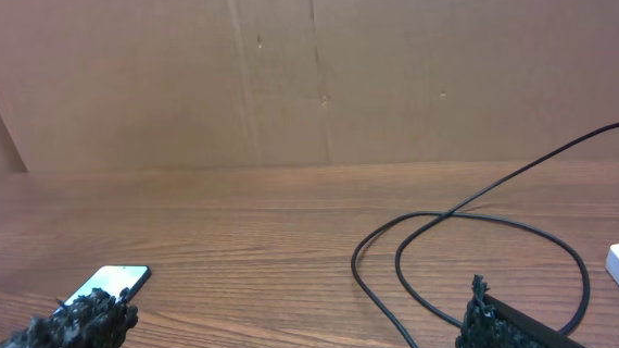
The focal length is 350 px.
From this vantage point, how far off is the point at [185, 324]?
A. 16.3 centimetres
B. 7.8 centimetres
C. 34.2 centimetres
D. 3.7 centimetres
C
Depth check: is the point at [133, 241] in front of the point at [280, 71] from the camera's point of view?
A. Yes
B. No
A
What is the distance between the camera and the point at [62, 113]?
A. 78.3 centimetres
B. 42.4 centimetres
A
